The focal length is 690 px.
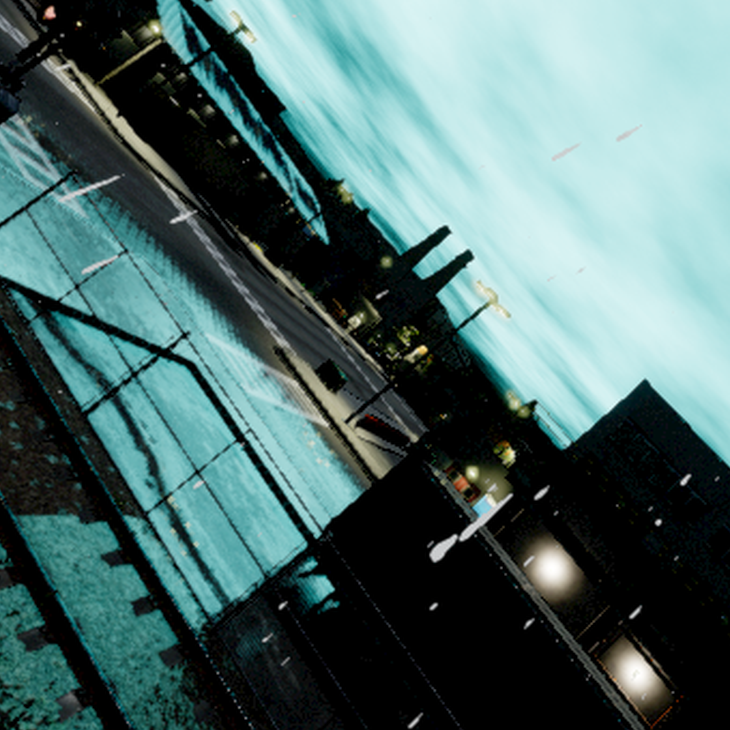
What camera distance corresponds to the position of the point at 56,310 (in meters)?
15.1

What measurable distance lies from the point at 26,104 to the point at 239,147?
4146 cm

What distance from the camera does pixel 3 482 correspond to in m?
9.26

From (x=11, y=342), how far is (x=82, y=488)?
2676 mm

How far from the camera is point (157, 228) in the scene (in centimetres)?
3140

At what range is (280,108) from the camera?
65851 millimetres

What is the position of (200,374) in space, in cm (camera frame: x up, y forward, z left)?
(-11, 2005, 433)

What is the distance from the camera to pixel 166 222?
34.5 meters

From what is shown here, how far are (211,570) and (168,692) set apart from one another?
439 centimetres

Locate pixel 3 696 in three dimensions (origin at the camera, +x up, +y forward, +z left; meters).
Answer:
(-2.92, 7.28, 3.17)

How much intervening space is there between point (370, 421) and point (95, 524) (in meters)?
29.8

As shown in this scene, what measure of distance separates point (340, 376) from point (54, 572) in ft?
99.7

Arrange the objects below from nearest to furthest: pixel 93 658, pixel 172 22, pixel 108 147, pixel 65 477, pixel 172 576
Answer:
pixel 93 658 < pixel 65 477 < pixel 172 576 < pixel 108 147 < pixel 172 22

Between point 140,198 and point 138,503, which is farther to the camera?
point 140,198

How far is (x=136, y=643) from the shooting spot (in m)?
9.26

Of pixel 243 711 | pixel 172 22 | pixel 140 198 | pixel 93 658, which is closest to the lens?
pixel 93 658

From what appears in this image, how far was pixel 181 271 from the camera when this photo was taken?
2917 cm

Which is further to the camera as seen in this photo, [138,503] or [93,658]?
[138,503]

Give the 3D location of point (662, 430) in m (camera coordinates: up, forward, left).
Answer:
(-3.91, 40.26, -18.21)

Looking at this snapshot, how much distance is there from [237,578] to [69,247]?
9.18m

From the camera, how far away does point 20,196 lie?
1745cm

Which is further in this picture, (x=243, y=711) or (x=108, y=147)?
(x=108, y=147)

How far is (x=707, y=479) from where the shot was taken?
39.1m
